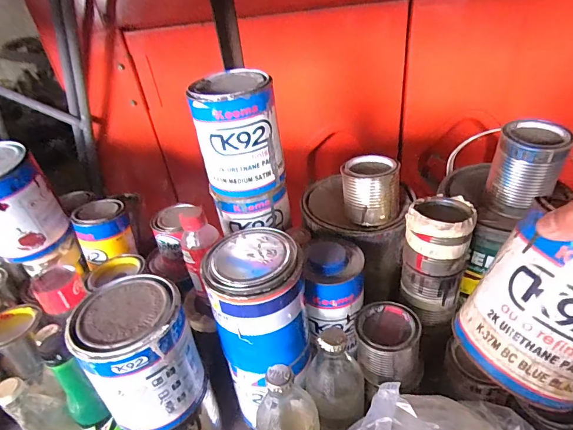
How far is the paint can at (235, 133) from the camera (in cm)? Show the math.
Edges: (226, 70), (246, 197)
True size ≈ 16.4 cm
Apparent size = √((246 - 226)² + (197 - 70)²) = 129 px
Focal length ≈ 380 px
Depth = focal length · true size / apparent size = 380 · 16.4 / 129 = 48.3 cm
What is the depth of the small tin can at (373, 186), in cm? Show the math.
Edges: (371, 154), (371, 226)
True size ≈ 9.6 cm
Apparent size = 226 - 154 = 72 px
Depth = focal length · true size / apparent size = 380 · 9.6 / 72 = 50.7 cm
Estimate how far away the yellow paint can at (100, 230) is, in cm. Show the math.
Edges: (93, 200), (113, 258)
True size ≈ 8.7 cm
Apparent size = √((113 - 93)² + (258 - 200)²) = 61 px
Depth = focal length · true size / apparent size = 380 · 8.7 / 61 = 54.2 cm
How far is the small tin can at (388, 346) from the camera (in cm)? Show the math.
Edges: (401, 304), (402, 390)
True size ≈ 10.3 cm
Apparent size = √((402 - 401)² + (390 - 304)²) = 86 px
Depth = focal length · true size / apparent size = 380 · 10.3 / 86 = 45.5 cm
